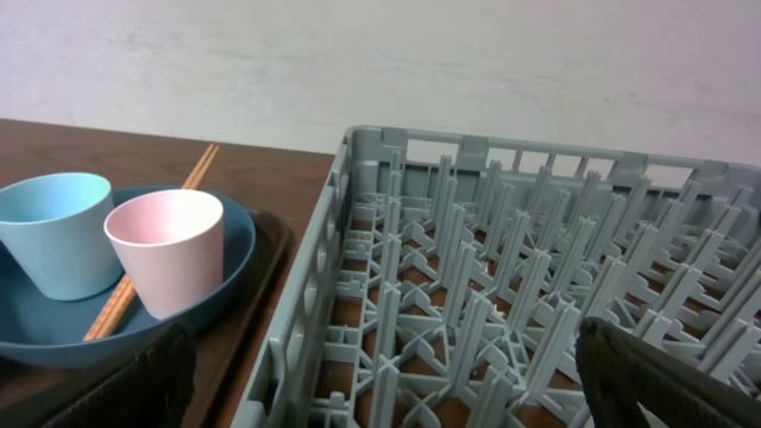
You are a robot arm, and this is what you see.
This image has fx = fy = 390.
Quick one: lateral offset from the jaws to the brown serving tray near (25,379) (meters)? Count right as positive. -0.232
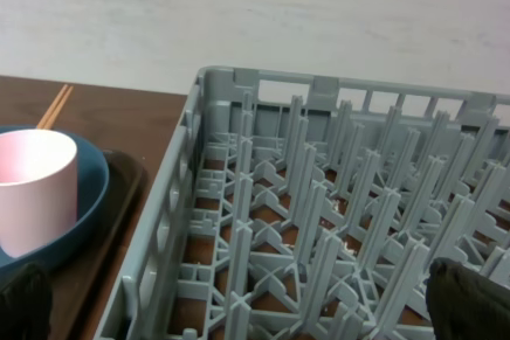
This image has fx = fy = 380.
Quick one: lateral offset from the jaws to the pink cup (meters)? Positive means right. -0.171
